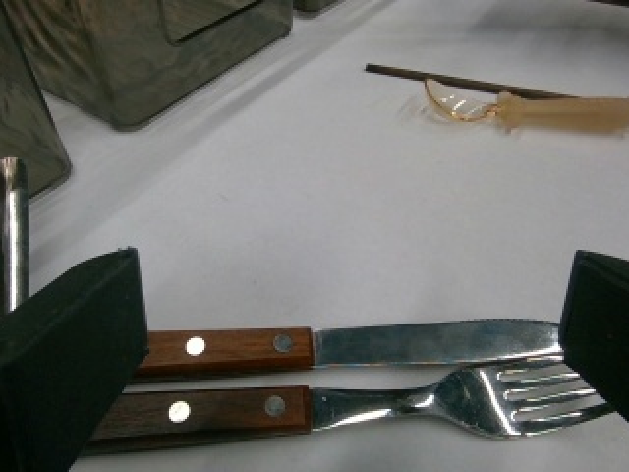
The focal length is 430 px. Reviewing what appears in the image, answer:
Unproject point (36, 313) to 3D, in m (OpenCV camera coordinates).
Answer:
(-0.040, 0.011, 0.061)

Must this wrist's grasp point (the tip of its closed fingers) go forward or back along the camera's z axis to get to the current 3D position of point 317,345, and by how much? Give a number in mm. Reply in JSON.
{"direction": "forward", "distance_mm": 28}

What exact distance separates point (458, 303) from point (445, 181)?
0.070 meters

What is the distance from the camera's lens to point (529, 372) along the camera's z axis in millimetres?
142

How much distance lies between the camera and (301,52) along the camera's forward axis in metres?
0.279

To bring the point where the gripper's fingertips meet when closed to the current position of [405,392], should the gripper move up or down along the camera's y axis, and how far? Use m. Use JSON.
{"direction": "down", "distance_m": 0.042}

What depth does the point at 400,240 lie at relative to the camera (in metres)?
0.182

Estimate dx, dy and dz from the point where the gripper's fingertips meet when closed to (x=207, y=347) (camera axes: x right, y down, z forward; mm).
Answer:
(-43, 27, 20)

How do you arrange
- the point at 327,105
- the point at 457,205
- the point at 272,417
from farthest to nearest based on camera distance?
the point at 327,105 → the point at 457,205 → the point at 272,417

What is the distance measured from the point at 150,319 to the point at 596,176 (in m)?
0.227

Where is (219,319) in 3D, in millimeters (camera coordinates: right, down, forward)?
(-34, 29, 150)

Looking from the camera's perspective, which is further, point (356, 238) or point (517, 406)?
point (356, 238)

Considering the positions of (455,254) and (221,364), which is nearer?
(221,364)

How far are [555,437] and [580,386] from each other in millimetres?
22

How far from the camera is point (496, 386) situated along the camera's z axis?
13.8 centimetres

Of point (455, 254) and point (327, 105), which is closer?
point (455, 254)

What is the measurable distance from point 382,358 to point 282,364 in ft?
0.109

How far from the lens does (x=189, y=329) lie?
5.80 inches

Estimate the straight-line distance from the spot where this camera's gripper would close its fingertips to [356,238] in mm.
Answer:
67

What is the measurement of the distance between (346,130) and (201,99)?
8.2cm

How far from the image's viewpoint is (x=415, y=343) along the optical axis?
5.73 inches

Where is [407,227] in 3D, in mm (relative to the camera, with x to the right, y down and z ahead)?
(41, -4, 187)

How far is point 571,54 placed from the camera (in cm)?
31.5

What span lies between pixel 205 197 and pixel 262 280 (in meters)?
0.050

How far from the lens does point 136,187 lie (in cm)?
18.8

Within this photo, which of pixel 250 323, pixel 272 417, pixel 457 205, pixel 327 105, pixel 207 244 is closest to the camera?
pixel 272 417

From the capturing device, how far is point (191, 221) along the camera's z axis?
0.584 ft
